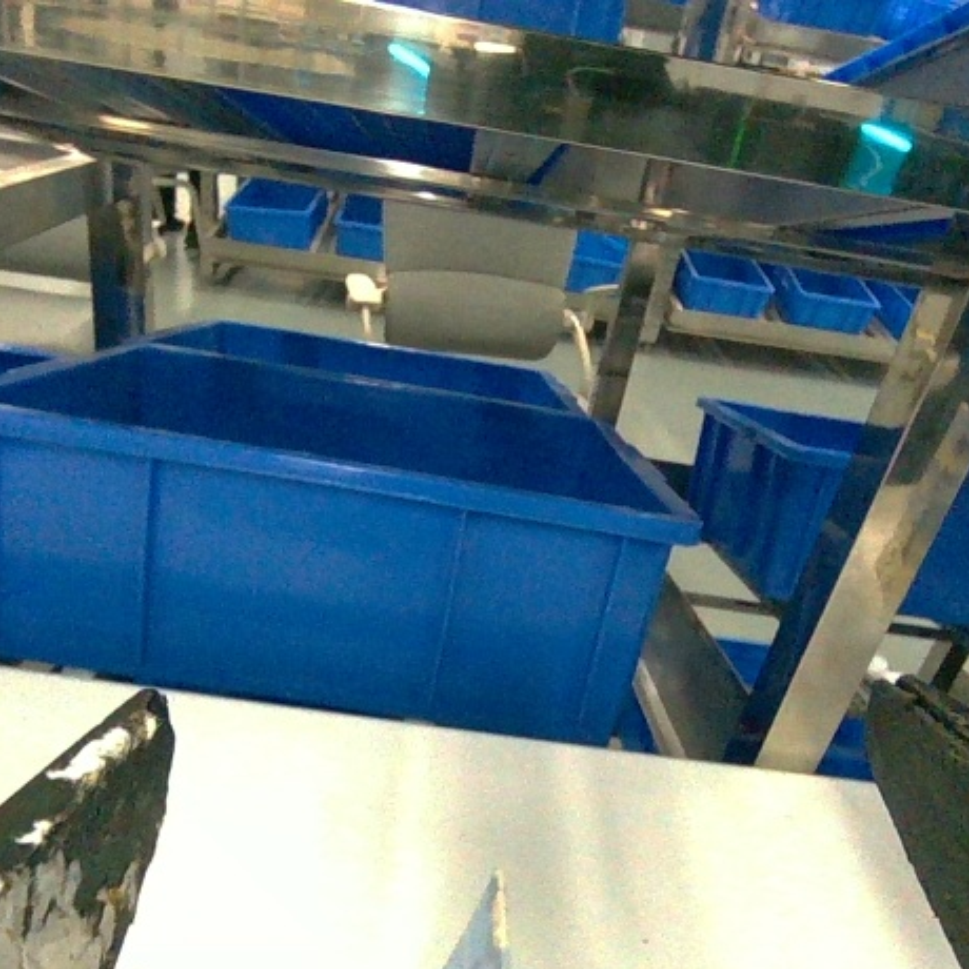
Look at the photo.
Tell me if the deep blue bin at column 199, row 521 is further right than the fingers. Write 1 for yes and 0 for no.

0

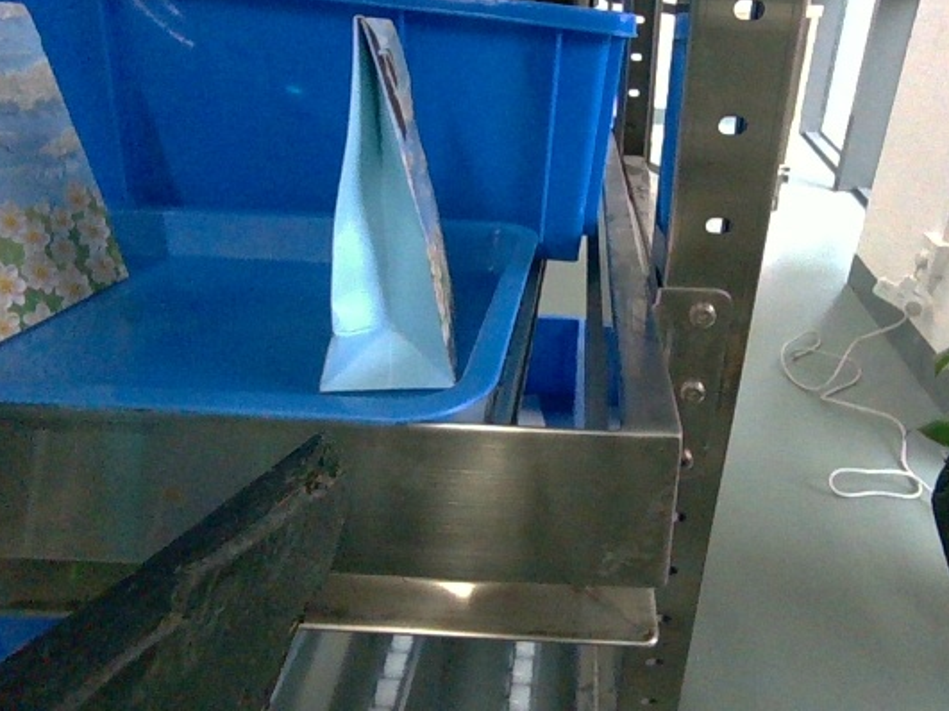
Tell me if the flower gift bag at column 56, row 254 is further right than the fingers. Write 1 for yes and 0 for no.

0

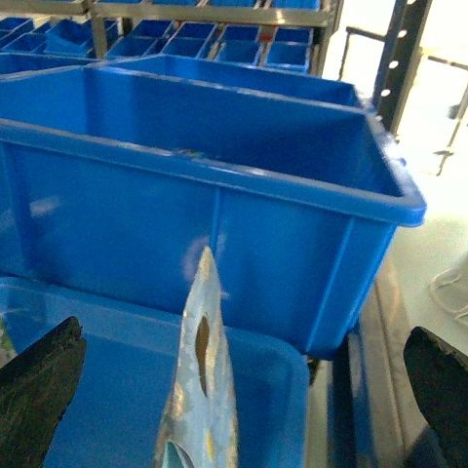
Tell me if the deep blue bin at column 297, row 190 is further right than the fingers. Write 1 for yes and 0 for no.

1

